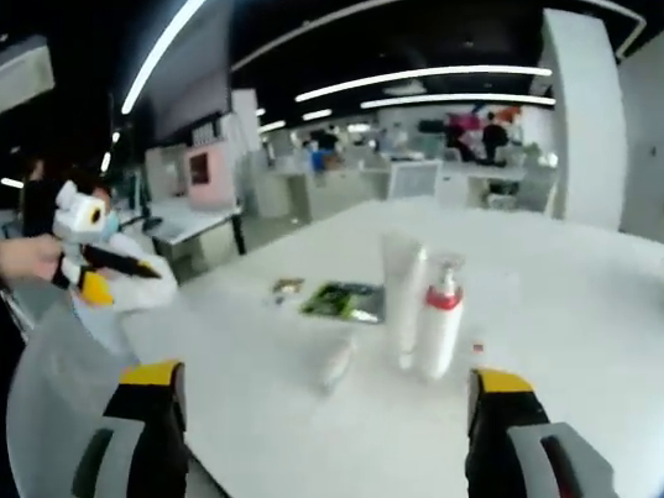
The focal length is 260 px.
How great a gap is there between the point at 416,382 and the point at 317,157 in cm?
319.6

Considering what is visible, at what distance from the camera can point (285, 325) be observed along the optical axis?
1.448 feet

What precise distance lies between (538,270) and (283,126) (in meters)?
5.409

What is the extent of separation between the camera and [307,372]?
0.334 metres

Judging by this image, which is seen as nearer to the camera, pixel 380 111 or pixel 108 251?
pixel 108 251

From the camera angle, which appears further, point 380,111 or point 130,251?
point 380,111

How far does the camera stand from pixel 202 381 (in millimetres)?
321

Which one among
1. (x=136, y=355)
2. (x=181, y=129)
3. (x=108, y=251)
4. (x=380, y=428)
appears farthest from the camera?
(x=181, y=129)

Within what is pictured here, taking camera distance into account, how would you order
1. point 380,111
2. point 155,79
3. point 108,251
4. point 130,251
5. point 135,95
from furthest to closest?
point 380,111
point 135,95
point 155,79
point 130,251
point 108,251

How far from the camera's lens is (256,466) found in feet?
0.653

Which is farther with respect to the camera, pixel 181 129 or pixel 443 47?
pixel 443 47

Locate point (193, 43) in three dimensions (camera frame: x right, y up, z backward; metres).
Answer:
(-0.454, 0.683, -0.578)

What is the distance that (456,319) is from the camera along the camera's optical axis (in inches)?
10.06

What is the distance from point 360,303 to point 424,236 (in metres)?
0.384

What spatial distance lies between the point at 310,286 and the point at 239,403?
0.314 m

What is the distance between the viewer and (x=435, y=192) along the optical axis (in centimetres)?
196.4

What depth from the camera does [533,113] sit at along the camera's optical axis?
10.311 ft

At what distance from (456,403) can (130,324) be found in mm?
653

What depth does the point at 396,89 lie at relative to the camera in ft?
12.920

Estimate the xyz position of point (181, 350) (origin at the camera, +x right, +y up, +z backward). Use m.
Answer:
(-0.267, -0.181, -0.386)

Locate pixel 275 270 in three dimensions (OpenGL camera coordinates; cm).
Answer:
(-14.5, -5.4, -66.1)

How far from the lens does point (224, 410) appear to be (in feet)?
0.892

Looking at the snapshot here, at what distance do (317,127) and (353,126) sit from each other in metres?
0.743
